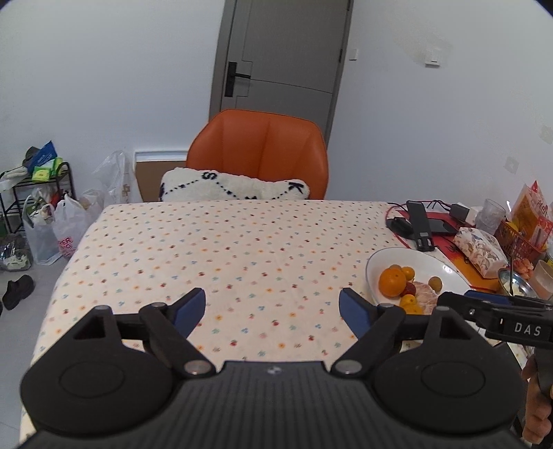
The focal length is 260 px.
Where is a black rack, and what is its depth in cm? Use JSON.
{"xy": [64, 173], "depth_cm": 124.5}
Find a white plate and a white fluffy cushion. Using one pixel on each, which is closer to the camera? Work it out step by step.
White plate: at (425, 265), depth ≈ 38.9 cm
White fluffy cushion: at (181, 184), depth ≈ 75.2 cm
Depths: 38.9 < 75.2
Answer: white plate
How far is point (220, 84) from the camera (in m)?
1.405
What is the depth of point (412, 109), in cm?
104.4
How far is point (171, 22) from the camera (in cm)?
108.9
